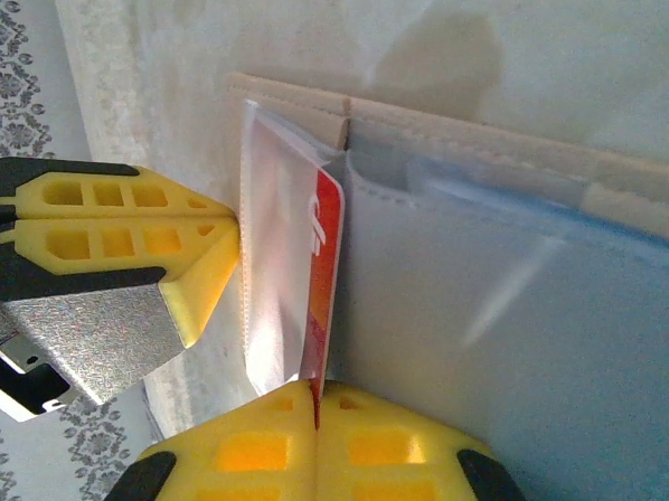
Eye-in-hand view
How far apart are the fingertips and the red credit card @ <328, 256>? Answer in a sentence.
The red credit card @ <328, 256> is 0.032 meters away.

